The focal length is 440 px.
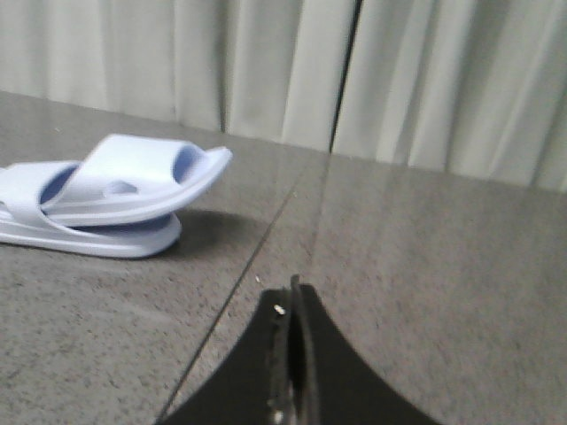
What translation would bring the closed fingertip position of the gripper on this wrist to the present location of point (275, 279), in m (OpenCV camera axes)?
(-0.007, 0.039, 0.285)

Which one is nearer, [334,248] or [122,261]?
[122,261]

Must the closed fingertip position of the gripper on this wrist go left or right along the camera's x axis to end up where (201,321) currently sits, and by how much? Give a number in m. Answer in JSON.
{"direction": "left", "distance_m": 0.065}

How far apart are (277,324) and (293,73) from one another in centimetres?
66.7

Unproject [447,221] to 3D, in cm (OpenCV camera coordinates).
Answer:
(21.0, 2.5, 55.0)

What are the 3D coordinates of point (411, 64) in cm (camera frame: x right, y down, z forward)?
(19.9, -21.1, 67.0)

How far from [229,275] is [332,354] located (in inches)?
12.85

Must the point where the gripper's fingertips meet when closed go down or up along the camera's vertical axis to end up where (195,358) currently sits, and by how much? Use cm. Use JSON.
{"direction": "down", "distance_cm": 7.8}

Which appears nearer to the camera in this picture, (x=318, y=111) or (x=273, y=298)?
(x=273, y=298)

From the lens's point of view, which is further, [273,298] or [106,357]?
[106,357]

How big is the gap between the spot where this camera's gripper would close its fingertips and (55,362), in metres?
0.247

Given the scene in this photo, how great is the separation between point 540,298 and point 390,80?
0.402 m

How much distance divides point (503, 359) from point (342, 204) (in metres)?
0.266

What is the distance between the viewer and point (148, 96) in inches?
31.16

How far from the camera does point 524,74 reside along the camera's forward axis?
64.1cm

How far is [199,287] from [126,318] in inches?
2.60

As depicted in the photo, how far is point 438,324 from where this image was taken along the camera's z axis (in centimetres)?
37.1

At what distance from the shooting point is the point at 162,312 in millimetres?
348

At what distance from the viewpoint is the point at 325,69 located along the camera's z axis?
69.6 centimetres

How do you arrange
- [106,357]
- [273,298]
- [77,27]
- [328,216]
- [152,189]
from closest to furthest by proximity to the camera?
[273,298]
[106,357]
[152,189]
[328,216]
[77,27]

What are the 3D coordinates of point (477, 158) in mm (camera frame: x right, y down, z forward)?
(318, -70, 711)

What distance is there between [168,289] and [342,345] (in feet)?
1.030

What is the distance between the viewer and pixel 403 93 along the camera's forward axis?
2.267 ft

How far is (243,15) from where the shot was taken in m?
0.689

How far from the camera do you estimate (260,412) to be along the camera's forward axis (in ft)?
0.209

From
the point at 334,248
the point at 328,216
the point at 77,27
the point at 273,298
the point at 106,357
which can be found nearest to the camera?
the point at 273,298

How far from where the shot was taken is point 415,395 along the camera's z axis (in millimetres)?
303
